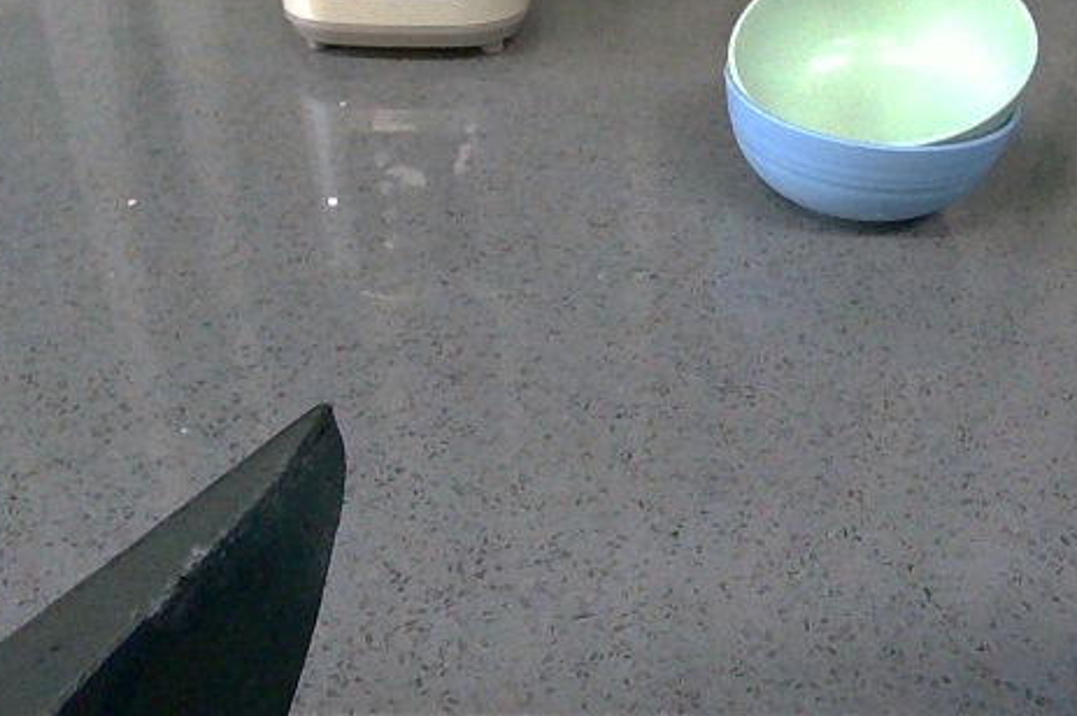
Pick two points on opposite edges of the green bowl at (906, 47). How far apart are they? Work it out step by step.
Real span ~ 13.2 cm
Edges: (729, 48), (1036, 48)
Apparent span = 1036 - 729 = 307 px
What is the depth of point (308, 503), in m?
0.089
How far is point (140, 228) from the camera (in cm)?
40.3
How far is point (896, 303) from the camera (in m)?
0.377
